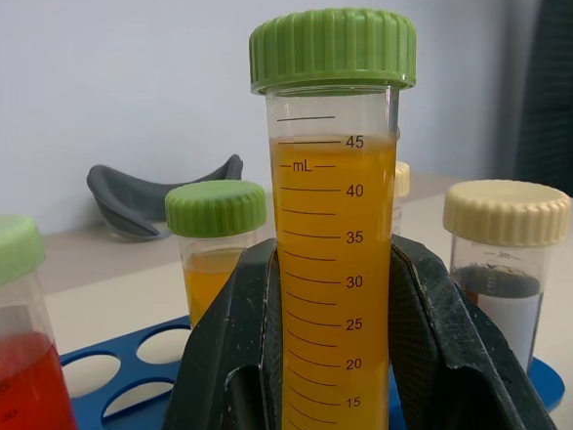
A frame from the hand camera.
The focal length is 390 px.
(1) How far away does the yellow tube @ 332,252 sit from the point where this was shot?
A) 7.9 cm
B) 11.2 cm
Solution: A) 7.9 cm
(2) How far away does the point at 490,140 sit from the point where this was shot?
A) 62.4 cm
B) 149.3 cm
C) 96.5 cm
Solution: C) 96.5 cm
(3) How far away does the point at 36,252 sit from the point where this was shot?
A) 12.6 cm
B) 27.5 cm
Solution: A) 12.6 cm
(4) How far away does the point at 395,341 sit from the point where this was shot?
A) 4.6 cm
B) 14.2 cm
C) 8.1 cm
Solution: C) 8.1 cm
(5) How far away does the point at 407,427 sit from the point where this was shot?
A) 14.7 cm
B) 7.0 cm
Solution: B) 7.0 cm
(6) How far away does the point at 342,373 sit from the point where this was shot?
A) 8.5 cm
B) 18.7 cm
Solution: A) 8.5 cm
